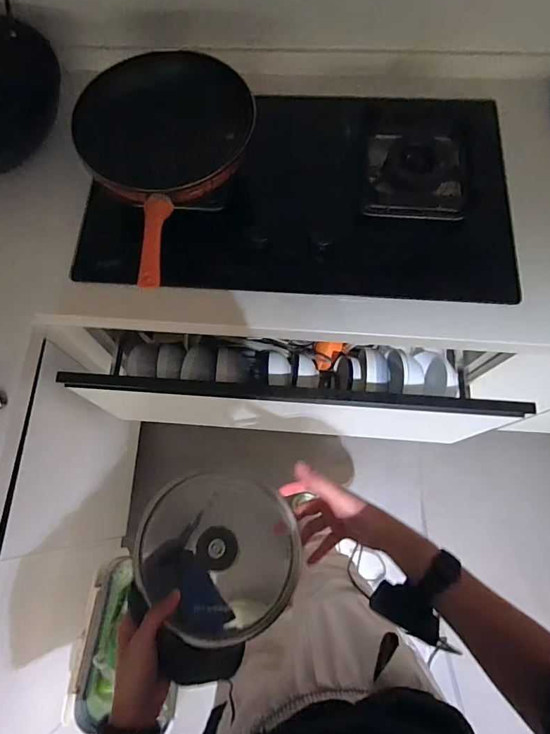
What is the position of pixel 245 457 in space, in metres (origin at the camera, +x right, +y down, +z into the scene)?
(-0.105, 0.318, 1.399)

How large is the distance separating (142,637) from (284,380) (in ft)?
1.849

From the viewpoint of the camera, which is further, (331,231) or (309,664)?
(331,231)

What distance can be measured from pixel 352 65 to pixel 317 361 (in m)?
0.676

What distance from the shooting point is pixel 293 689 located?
0.464m

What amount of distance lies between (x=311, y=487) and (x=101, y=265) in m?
0.548

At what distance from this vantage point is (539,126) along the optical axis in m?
0.908

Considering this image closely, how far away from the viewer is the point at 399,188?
30.40 inches

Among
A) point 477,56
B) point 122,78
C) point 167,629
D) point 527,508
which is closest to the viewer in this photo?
point 167,629

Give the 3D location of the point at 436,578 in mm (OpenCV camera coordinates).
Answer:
(168, 224, 431)

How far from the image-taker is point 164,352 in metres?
0.890

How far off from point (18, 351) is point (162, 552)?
433 mm

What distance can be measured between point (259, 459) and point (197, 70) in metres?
1.077

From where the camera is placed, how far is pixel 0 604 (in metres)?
0.712

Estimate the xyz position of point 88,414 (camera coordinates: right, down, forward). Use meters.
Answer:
(-0.532, 0.138, 1.123)

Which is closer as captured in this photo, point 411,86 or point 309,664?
point 309,664

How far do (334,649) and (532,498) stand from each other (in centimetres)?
168.3

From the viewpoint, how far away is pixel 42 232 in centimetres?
70.8

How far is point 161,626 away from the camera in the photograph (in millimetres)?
407

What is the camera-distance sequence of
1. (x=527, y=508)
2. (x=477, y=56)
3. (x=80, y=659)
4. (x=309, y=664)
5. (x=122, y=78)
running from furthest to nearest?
(x=527, y=508)
(x=477, y=56)
(x=80, y=659)
(x=122, y=78)
(x=309, y=664)

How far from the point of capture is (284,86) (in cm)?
99.0

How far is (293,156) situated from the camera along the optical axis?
73.5 cm

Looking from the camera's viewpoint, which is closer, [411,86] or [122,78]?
[122,78]
